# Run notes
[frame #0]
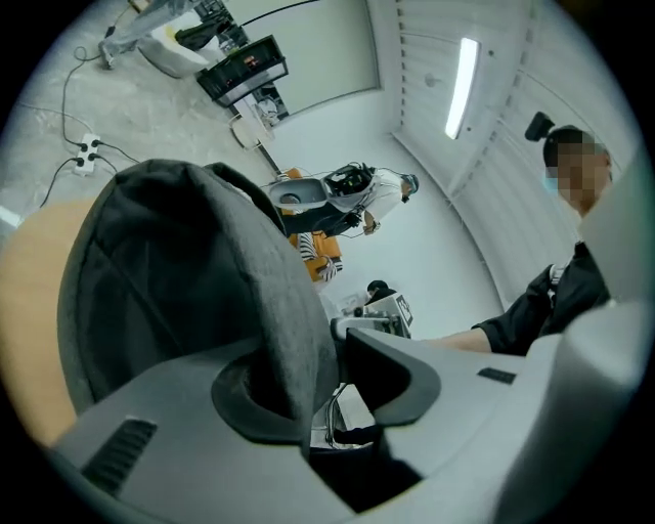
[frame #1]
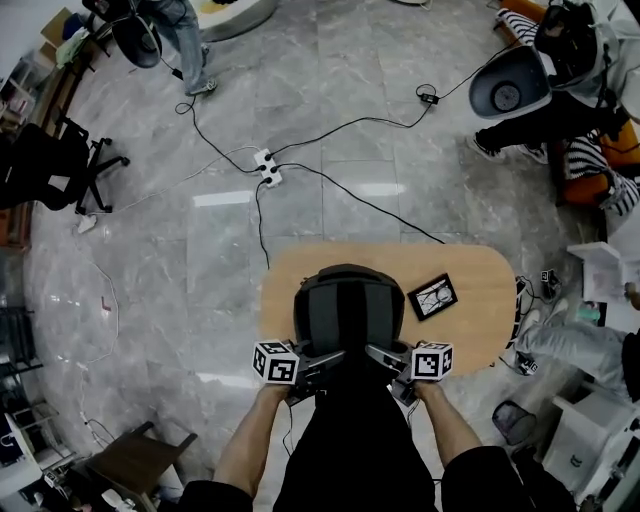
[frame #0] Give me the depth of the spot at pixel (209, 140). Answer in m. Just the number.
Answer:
1.02
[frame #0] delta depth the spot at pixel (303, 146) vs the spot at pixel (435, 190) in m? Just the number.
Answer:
0.36
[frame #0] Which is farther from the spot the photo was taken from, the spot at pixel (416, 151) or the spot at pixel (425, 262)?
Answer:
spot at pixel (416, 151)
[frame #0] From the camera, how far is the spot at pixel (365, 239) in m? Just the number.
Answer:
2.24
